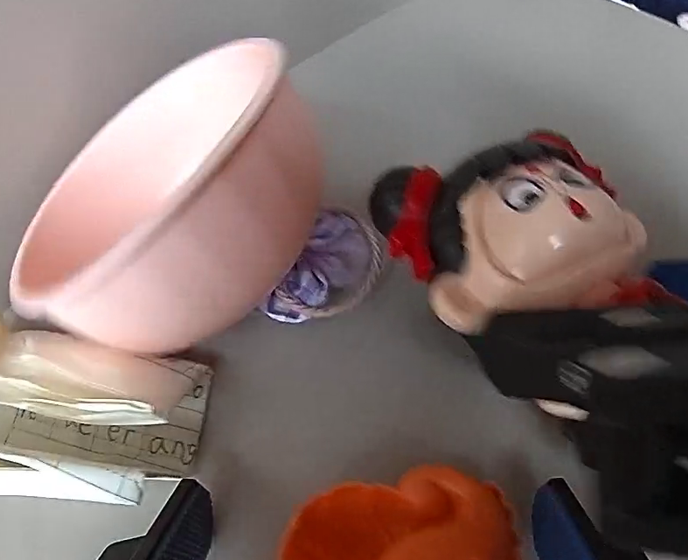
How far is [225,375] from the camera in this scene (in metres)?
0.147

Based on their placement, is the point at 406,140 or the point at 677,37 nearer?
the point at 406,140

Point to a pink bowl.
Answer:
(171,193)

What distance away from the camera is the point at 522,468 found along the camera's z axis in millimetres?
129

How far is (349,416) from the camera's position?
139 millimetres

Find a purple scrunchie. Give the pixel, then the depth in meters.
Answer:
[320, 272], 0.159 meters

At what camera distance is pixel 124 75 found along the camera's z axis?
17.4 cm

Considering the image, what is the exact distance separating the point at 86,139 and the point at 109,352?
86mm

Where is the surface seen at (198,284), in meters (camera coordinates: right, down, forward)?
(-0.033, 0.000, 0.120)

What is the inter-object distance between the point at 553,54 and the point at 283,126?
24.2cm

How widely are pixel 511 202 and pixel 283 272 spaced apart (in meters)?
0.059

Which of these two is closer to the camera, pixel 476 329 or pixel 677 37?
pixel 476 329

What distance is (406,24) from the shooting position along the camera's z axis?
1.013 feet

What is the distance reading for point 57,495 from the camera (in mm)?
120

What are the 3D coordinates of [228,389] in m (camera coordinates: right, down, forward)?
(-0.032, 0.030, 0.144)

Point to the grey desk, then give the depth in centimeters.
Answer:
(416, 97), 24.5 centimeters

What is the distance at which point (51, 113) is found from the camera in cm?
15.3

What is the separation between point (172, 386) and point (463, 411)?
7.8 cm

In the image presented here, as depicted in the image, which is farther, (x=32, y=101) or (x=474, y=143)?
(x=474, y=143)

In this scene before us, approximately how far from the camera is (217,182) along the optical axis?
11.1 cm
